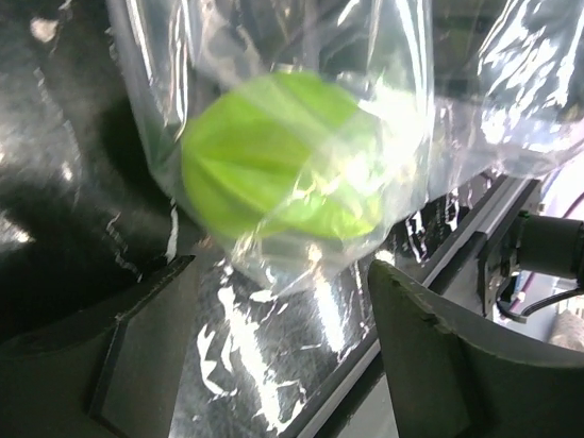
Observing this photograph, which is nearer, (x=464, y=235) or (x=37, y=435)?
(x=37, y=435)

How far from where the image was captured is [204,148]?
11.9 centimetres

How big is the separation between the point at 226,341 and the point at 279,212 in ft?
0.264

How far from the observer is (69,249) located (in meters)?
0.121

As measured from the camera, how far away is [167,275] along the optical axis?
0.124 meters

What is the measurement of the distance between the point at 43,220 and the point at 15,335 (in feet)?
0.107

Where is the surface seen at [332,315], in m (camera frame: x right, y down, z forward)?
(0.022, 0.053, 0.229)

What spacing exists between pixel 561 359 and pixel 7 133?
0.432ft

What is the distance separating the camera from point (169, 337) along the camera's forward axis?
0.116m

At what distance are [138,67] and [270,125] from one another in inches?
1.89

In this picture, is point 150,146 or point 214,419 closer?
point 150,146

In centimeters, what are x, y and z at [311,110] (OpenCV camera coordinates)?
(0.6, -3.2, 12.1)

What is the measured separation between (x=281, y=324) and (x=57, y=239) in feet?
0.361

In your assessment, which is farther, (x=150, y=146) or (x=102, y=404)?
(x=150, y=146)

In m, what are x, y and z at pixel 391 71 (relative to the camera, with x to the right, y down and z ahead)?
(0.032, -0.048, 0.134)

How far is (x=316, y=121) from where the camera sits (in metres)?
0.120

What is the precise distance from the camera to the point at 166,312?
11.2 centimetres

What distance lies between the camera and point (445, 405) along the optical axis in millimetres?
76

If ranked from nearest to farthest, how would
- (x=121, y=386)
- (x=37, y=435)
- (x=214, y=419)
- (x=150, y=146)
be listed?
(x=37, y=435) → (x=121, y=386) → (x=150, y=146) → (x=214, y=419)

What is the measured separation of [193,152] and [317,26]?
0.285ft

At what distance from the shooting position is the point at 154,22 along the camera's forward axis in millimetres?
130

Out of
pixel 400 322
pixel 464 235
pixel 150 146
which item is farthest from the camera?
pixel 464 235

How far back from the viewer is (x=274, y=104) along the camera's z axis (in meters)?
0.119
